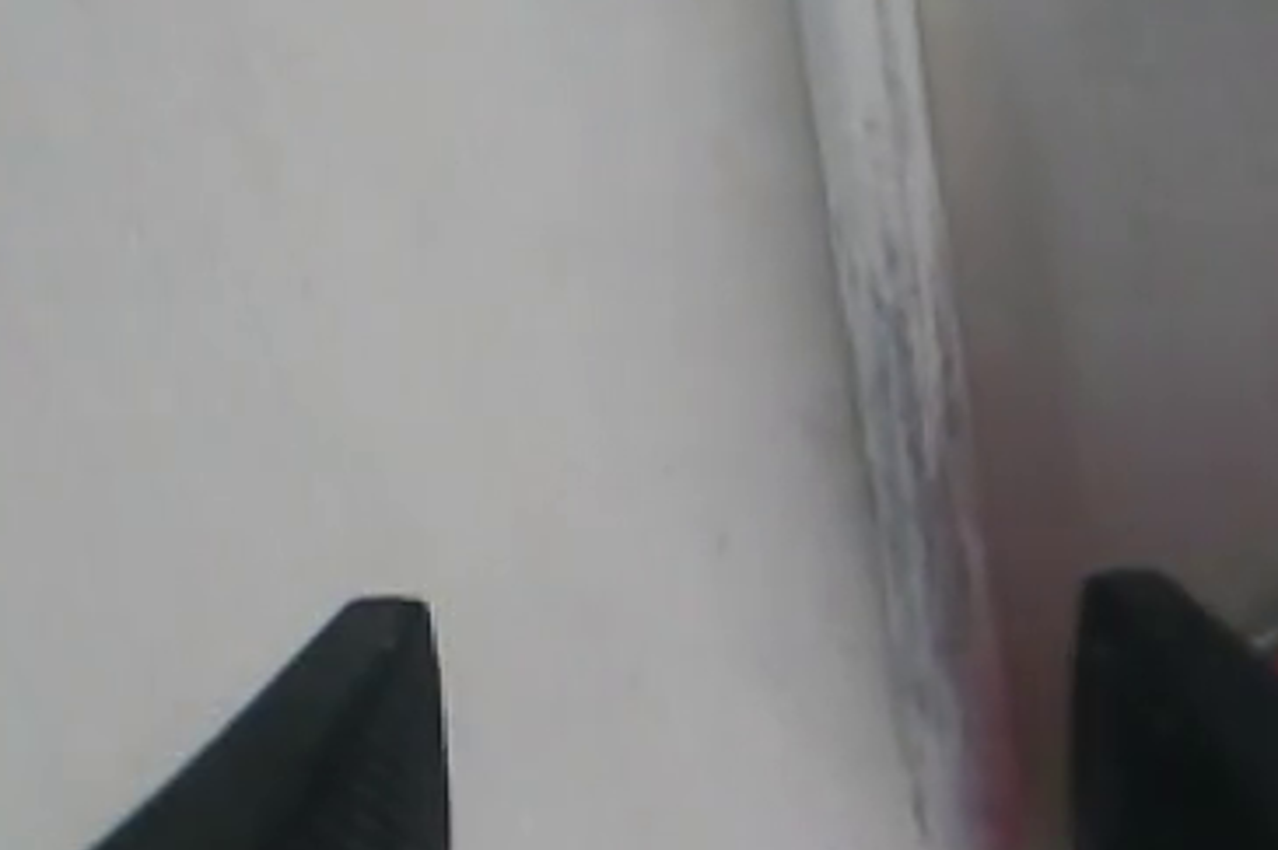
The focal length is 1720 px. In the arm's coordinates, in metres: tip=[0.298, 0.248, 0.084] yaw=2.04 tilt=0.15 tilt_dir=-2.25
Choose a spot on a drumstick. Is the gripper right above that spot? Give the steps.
Drumstick: at (866, 197)
Going straight down, the gripper lands at: (780, 319)
Error right in the image ≈ 0.010 m
Error up in the image ≈ 0.018 m
Image right, in the arm's axes = (cos(yaw), sin(yaw)) = (cos(2.04), sin(2.04)) = (-0.452, 0.892)
Image up, in the arm's axes = (-sin(yaw), cos(yaw)) = (-0.892, -0.452)
Move = error right * image right + error up * image up = 0.010 * (-0.452, 0.892) + 0.018 * (-0.892, -0.452) = (-0.021, 0.001) m
Target = tip + move = (0.298, 0.248) + (-0.021, 0.001) = (0.277, 0.249) m
Distance to move = sqrt((-0.021)^2 + 0.001^2) = 0.021 m
Lined up (within 0.02 m)? 0.021 >= 0.02, so no
